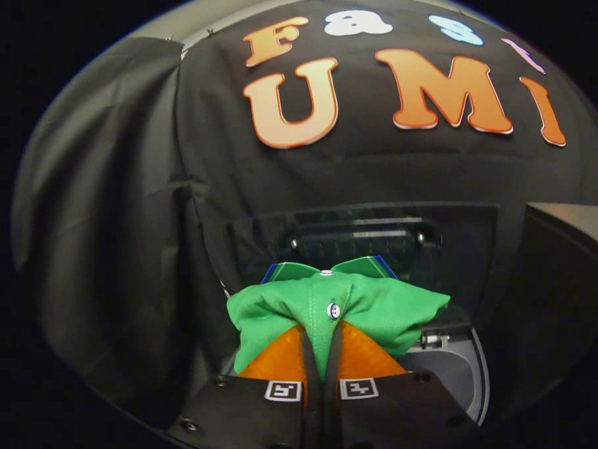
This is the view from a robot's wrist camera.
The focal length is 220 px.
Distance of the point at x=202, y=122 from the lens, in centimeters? Roughly 67.3 cm
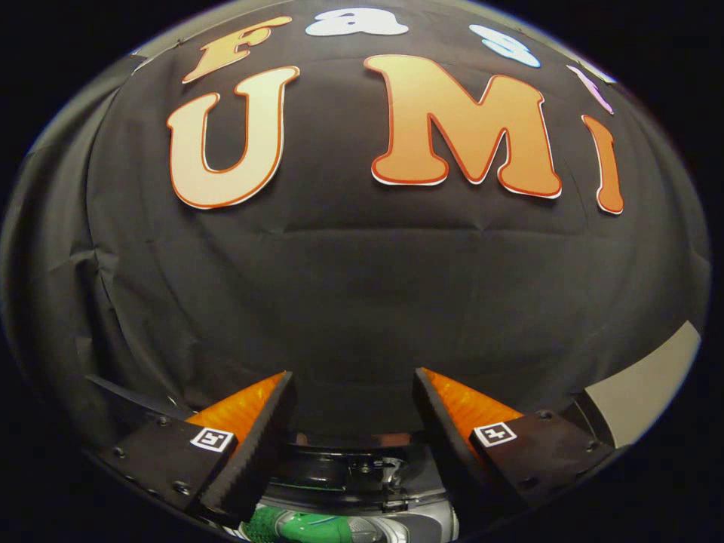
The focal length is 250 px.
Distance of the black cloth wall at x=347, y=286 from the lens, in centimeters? Roughly 40.6 cm
